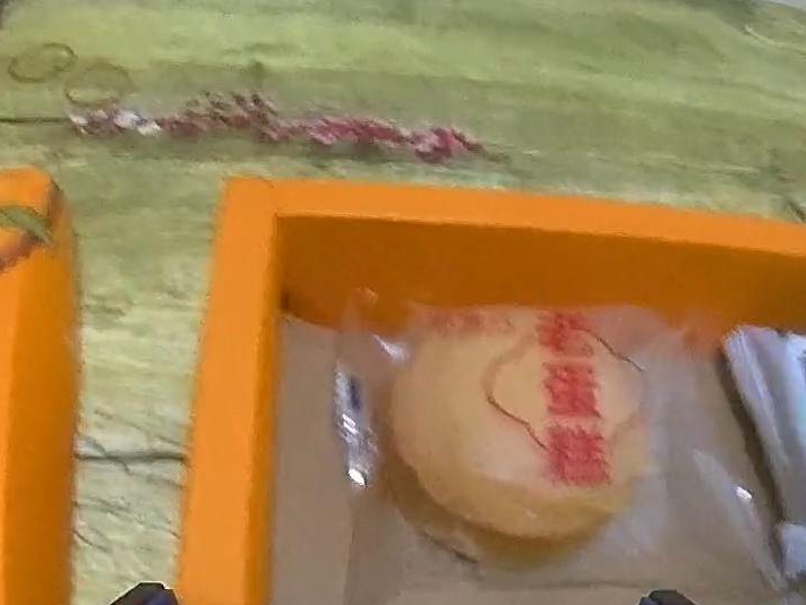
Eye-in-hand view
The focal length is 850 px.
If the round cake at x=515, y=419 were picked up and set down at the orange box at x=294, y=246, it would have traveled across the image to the left.
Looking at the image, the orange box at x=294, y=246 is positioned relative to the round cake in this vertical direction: up.
